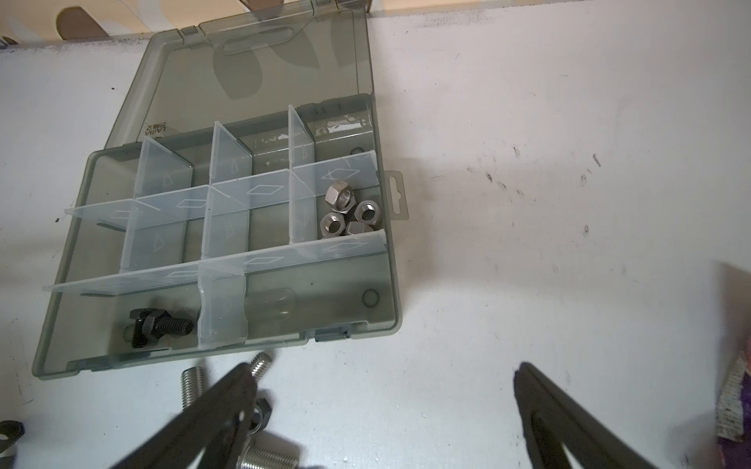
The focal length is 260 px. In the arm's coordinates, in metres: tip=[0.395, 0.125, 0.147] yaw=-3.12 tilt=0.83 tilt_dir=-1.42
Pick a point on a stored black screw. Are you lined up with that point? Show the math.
Stored black screw: pixel (155, 323)
Going straight down, the gripper lands at: (401, 358)
Gap right in the picture ~ -0.226 m
Gap up in the picture ~ 0.023 m
Picture right, in the arm's axes = (cos(yaw), sin(yaw)) = (cos(-3.12), sin(-3.12)) = (-1.000, -0.022)
Picture up, in the arm's axes = (-sin(yaw), cos(yaw)) = (0.022, -1.000)
Move = gap right * picture right + gap up * picture up = -0.226 * (-1.000, -0.022) + 0.023 * (0.022, -1.000) = (0.227, -0.018) m
Target = tip + move = (0.395, 0.125) + (0.227, -0.018) = (0.622, 0.107) m
Length of the move = sqrt(0.227**2 + (-0.018)**2) = 0.228 m
Lined up (within 0.02 m)? 0.228 >= 0.02, so no
